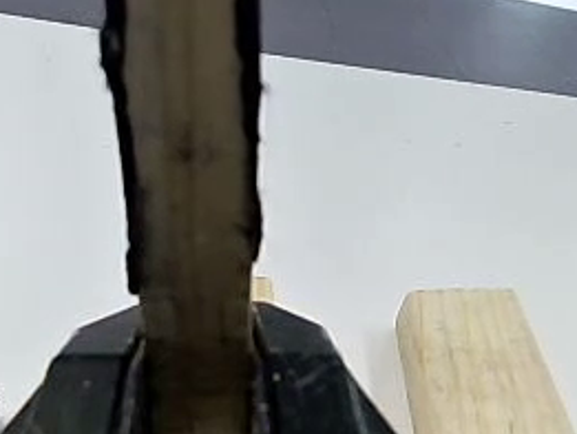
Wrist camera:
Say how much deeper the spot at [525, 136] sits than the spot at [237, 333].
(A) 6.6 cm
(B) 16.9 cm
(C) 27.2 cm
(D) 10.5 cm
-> C
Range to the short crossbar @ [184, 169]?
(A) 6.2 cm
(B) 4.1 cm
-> A
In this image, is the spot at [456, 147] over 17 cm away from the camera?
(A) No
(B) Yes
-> B
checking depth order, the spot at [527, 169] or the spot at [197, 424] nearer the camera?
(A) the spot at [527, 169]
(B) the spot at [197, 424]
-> B
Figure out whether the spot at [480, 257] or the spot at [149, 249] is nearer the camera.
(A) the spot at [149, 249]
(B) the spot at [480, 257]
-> A
